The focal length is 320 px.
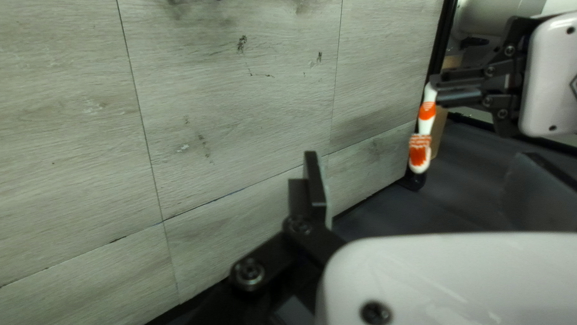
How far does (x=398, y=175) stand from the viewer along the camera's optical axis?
2.640 ft

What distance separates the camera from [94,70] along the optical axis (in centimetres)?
30.6

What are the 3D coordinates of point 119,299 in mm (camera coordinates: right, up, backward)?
(-215, -182, -422)

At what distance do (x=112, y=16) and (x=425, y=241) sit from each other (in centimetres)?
32.9

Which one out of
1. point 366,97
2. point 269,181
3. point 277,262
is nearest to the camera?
point 277,262

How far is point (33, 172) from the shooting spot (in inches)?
12.03

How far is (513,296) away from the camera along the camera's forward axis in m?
0.069

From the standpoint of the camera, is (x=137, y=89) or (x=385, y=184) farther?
(x=385, y=184)

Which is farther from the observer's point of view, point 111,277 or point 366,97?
point 366,97

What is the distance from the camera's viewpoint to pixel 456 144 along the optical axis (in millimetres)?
956

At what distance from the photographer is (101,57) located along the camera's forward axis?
306 mm

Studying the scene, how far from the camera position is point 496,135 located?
3.181 ft

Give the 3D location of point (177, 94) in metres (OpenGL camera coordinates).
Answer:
(-0.120, 0.074, -0.366)

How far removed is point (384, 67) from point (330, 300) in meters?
0.586

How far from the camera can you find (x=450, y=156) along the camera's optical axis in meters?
0.918

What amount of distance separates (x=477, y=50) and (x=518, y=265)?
2.747 feet

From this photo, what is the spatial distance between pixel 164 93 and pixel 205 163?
4.24 inches

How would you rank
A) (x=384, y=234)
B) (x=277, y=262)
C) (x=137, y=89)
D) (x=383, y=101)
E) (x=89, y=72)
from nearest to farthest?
(x=277, y=262), (x=89, y=72), (x=137, y=89), (x=383, y=101), (x=384, y=234)

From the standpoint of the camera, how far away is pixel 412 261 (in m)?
0.077

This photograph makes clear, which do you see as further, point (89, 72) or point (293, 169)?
point (293, 169)

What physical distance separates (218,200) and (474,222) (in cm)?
58.0

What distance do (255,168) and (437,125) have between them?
56.9 cm

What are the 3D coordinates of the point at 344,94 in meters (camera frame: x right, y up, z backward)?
(0.103, 0.111, -0.552)
